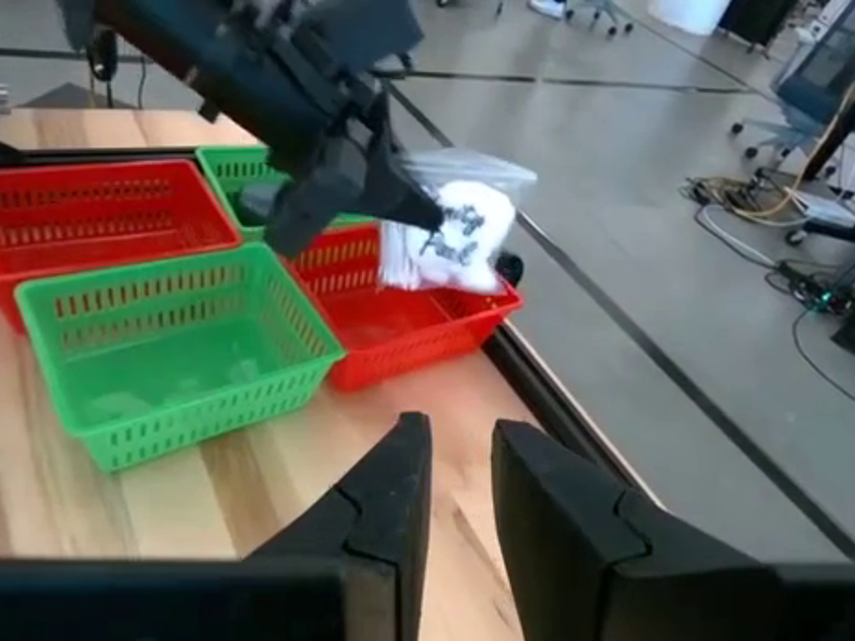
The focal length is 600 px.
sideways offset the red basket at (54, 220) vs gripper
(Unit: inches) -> Best guess: 10.2 inches left.
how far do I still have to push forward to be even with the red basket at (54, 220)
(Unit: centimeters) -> About 32.9 centimeters.
